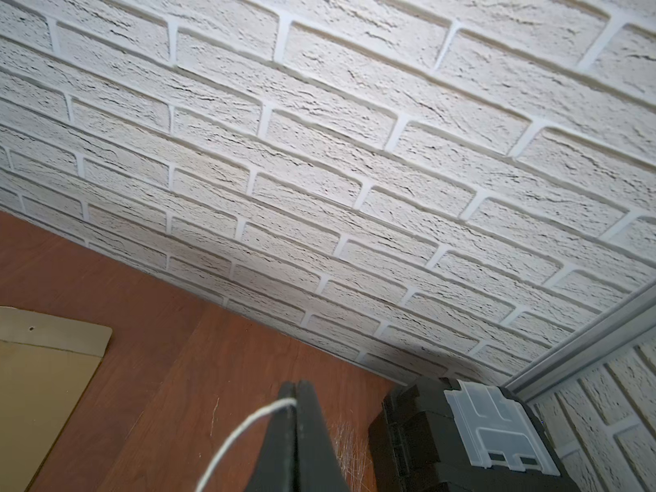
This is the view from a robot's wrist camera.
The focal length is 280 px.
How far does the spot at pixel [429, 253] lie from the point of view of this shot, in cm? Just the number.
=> 44.5
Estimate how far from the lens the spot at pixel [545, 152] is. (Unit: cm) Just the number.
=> 35.2
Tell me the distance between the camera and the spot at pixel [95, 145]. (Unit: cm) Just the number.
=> 40.7
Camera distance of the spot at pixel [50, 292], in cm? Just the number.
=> 44.3
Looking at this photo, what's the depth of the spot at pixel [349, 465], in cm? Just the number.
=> 44.8
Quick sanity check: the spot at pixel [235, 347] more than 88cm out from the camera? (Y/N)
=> N.
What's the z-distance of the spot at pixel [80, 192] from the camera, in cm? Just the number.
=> 46.3
